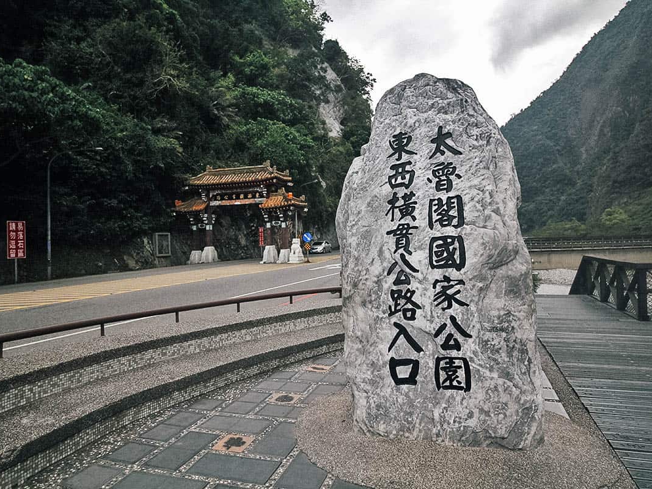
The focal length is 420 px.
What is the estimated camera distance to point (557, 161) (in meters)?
70.0

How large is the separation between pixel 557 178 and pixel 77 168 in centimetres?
6753

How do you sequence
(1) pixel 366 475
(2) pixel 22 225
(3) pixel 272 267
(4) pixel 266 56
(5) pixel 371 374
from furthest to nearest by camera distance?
(4) pixel 266 56 > (3) pixel 272 267 > (2) pixel 22 225 > (5) pixel 371 374 > (1) pixel 366 475

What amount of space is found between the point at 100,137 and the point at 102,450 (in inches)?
630

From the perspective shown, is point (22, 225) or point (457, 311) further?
point (22, 225)

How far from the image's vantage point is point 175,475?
2.52m

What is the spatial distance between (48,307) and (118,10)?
741 inches

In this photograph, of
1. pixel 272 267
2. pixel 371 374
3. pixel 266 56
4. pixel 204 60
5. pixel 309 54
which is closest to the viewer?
pixel 371 374

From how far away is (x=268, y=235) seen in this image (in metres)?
22.0

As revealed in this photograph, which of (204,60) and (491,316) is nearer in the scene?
(491,316)

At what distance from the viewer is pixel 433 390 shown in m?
2.79

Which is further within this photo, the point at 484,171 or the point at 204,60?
the point at 204,60

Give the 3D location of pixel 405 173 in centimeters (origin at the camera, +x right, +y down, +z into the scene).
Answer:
(58, -52, 311)

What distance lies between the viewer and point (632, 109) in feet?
196

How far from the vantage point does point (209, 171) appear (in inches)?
875

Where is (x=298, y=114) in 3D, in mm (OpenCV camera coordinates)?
(-2126, -9988, 32384)

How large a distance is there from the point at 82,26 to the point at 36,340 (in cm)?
2039

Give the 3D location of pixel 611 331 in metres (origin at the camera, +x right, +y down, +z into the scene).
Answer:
(3.78, 1.16, 5.73)

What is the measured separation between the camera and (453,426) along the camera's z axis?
2739mm

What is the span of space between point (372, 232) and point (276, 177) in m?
18.9

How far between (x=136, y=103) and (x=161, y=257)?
7725 mm

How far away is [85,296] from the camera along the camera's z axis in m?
9.63

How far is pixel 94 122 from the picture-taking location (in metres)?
13.8
